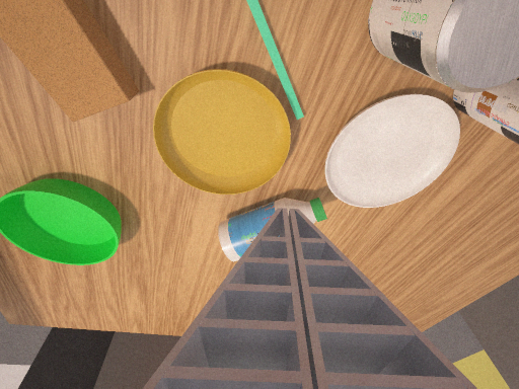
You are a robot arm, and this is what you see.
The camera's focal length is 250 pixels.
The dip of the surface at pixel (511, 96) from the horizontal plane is 90 deg.
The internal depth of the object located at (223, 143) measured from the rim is 0.8 inches.
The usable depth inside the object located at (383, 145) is 0.6 inches.
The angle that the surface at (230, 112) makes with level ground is 0 deg.
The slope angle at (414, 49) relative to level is 90 deg.
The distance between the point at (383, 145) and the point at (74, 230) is 17.3 inches.
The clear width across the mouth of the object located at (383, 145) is 5.8 inches.
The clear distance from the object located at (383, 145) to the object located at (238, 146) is 1.9 inches.
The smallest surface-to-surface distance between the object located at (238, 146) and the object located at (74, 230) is 4.3 inches.
